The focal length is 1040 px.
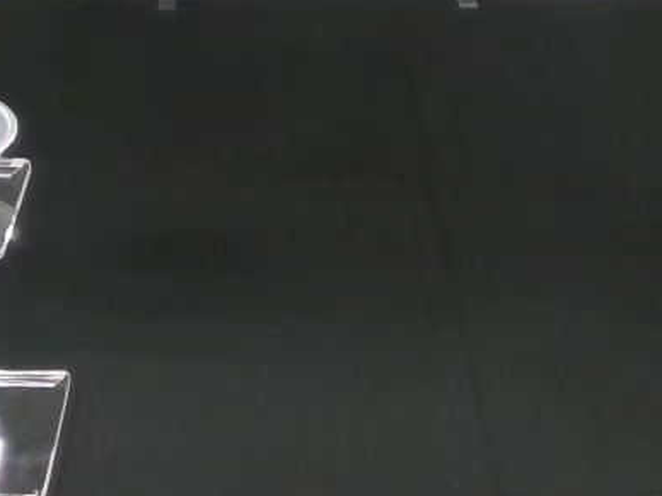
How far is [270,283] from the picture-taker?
0.72 m

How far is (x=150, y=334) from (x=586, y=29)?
1.853 ft

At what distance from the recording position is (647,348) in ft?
2.29

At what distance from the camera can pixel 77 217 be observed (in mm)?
768

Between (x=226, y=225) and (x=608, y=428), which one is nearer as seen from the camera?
(x=608, y=428)

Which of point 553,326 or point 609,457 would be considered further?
point 553,326

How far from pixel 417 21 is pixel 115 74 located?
30.0 centimetres

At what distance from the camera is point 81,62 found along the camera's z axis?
0.93 m

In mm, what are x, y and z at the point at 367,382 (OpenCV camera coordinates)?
(23, 85, 660)

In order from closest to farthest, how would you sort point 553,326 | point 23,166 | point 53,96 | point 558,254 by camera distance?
point 23,166 → point 553,326 → point 558,254 → point 53,96

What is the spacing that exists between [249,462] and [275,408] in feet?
0.14

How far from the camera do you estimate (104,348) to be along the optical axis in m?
0.67

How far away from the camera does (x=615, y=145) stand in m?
0.87

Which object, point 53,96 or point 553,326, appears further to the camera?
point 53,96

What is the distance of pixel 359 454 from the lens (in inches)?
24.29

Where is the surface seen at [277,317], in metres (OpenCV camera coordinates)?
(-0.036, 0.047, 0.699)

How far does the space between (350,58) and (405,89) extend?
69 mm

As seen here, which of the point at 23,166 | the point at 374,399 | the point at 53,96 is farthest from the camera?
the point at 53,96

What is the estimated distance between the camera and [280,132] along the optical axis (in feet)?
2.84

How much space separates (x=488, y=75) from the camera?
3.110ft

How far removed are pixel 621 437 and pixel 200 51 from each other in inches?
20.68

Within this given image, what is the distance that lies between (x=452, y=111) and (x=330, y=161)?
0.435ft

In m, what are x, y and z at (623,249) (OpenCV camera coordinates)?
(0.213, 0.001, 0.774)
